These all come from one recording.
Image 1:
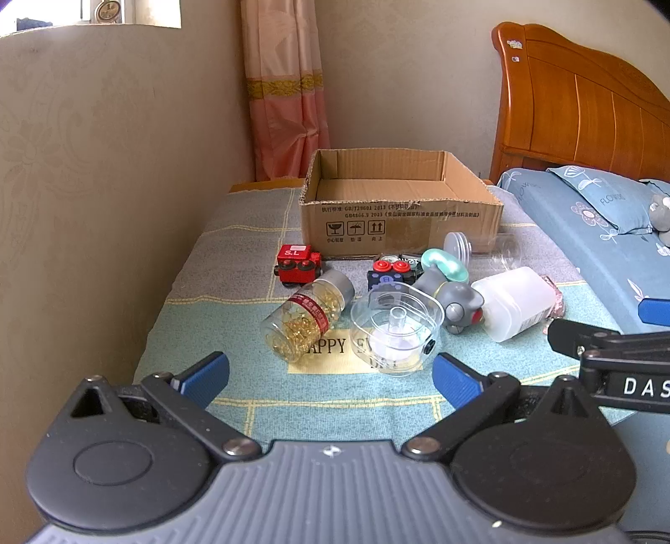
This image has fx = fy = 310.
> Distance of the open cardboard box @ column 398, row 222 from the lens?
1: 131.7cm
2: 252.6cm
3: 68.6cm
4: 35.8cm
4
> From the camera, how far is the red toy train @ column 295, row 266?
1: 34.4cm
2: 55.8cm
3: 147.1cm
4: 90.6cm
1
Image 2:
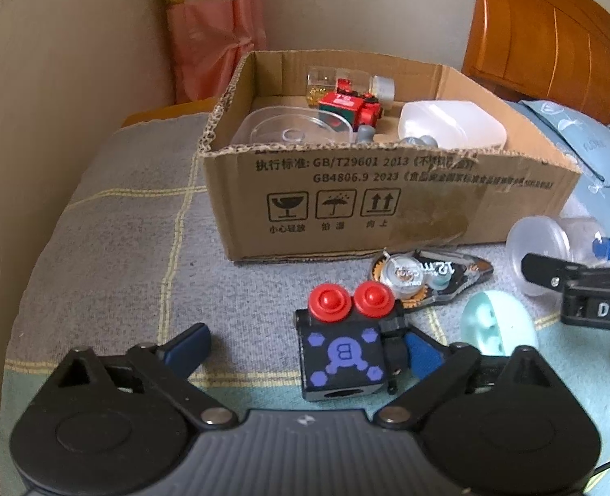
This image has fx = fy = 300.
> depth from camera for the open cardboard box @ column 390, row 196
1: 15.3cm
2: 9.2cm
1
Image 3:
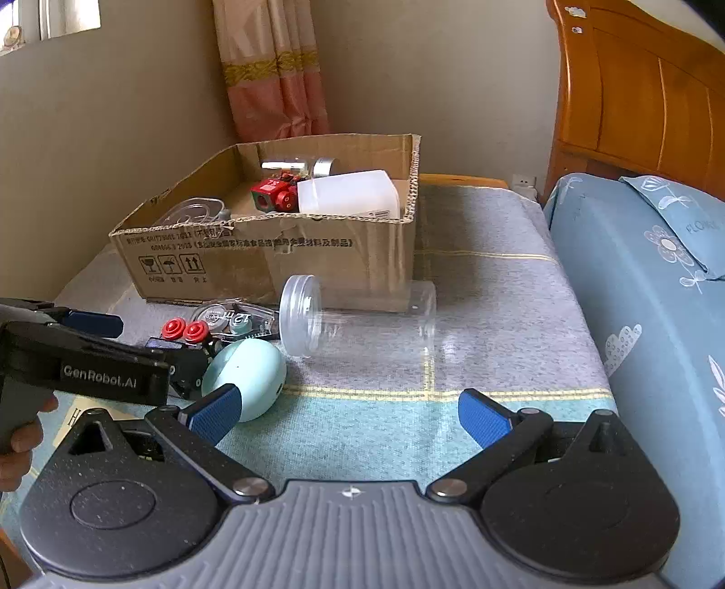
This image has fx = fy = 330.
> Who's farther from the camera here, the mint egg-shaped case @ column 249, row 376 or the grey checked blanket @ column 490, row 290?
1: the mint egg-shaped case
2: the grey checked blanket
2
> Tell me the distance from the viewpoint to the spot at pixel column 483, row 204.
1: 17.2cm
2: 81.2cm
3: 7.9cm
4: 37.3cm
4
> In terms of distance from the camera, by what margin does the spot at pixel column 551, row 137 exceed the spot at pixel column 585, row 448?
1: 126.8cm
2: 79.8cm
2
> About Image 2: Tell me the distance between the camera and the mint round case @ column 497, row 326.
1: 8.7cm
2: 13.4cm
2
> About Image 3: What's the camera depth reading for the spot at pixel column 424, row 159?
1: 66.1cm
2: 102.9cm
2
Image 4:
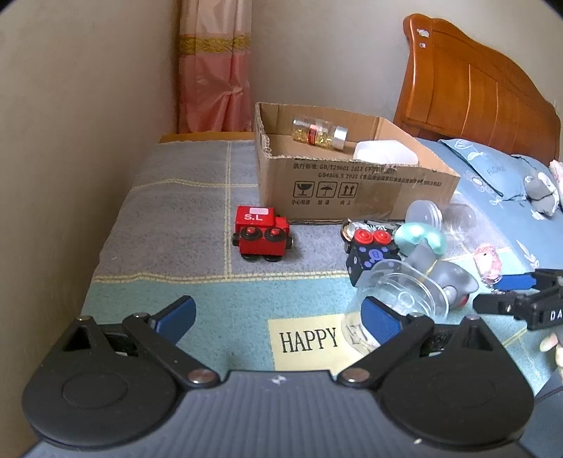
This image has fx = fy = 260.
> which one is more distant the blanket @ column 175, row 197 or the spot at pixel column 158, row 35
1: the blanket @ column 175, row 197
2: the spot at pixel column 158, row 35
2
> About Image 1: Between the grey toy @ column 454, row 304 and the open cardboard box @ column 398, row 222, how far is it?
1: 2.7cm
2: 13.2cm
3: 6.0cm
2
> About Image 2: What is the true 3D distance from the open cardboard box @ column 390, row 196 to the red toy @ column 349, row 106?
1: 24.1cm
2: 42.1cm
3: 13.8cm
3
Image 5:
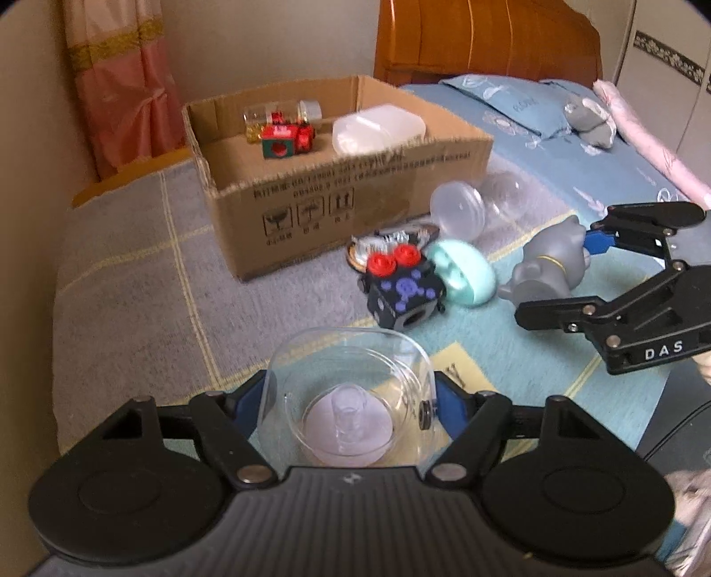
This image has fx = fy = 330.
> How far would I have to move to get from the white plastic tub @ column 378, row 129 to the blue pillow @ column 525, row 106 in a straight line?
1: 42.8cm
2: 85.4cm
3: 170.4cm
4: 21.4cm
2
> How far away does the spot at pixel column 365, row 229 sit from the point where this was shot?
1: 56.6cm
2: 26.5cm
2
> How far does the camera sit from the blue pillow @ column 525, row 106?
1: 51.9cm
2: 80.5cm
2
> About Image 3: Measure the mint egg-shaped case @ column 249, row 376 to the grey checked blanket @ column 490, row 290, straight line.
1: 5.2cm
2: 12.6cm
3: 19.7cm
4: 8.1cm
3
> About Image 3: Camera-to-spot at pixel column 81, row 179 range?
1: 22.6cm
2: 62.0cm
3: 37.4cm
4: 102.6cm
3
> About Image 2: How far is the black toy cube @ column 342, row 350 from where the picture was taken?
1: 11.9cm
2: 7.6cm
1
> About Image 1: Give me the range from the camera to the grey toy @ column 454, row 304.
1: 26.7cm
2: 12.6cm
1
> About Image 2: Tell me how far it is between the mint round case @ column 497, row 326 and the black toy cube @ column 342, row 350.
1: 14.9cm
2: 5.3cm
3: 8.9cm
3
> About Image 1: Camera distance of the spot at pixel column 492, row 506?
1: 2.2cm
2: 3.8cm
2
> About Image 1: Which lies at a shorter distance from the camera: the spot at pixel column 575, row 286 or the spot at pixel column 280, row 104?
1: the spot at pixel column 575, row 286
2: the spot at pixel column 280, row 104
1
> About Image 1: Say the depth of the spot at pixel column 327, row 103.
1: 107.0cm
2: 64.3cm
1
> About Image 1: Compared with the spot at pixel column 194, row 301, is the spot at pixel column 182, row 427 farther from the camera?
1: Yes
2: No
2
